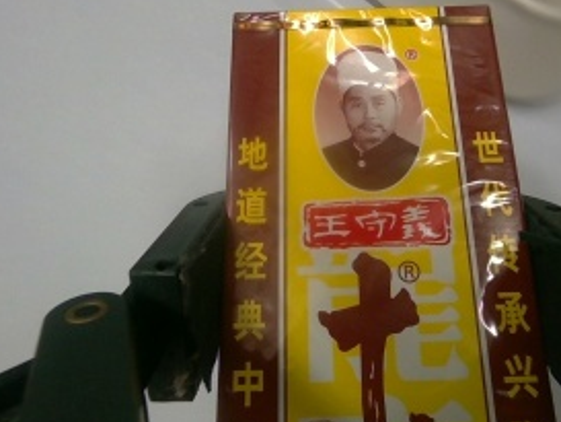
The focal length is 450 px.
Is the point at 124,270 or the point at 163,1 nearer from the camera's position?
the point at 124,270

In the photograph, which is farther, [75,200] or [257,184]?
[75,200]

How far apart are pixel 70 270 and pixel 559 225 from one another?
0.152 meters

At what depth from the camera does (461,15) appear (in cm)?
8.4

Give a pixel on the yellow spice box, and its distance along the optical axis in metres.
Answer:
[375,243], 0.076 metres

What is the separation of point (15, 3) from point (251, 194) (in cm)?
21.7

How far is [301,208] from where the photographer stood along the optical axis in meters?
0.080

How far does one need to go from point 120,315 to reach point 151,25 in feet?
0.594

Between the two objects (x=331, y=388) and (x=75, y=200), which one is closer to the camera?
(x=331, y=388)

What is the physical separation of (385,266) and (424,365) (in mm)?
17

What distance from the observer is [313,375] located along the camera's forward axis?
7.4 centimetres

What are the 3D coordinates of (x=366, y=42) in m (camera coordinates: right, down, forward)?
(0.017, -0.033, 0.086)

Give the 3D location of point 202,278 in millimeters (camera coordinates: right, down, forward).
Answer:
(-12, 11, 73)

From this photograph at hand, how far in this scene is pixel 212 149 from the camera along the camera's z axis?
0.581 feet

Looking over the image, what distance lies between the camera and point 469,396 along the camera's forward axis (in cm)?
6.8

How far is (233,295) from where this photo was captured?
7.9 centimetres

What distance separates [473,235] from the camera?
0.244 feet

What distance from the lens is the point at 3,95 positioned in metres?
0.205
